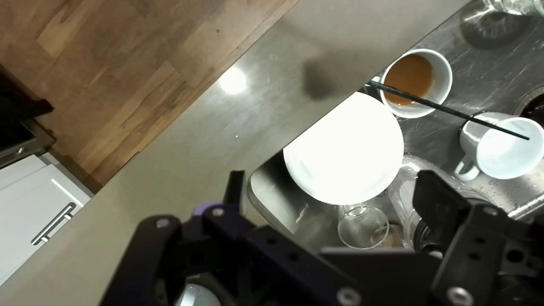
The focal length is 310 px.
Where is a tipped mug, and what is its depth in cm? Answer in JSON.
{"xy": [508, 148], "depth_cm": 42.4}
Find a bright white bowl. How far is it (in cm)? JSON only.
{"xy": [344, 148], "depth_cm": 43.5}
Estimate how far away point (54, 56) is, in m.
1.242
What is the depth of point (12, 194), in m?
1.117
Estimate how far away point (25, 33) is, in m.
1.220
